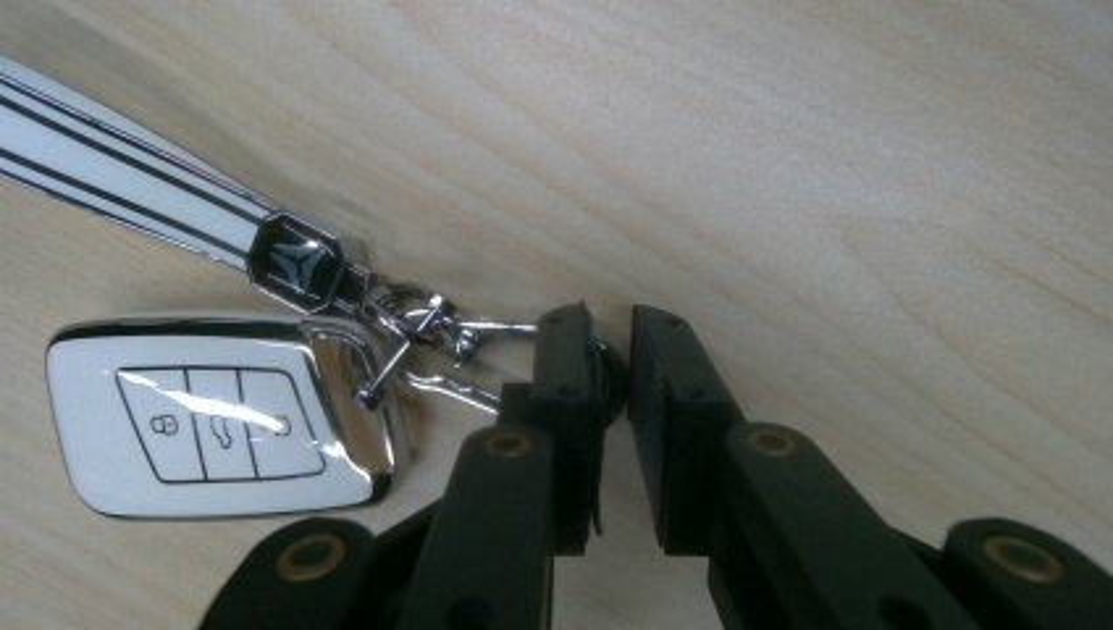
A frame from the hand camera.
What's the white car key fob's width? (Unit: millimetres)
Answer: 37 mm
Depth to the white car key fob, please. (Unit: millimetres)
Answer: 102 mm
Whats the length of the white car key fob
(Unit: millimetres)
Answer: 61 mm
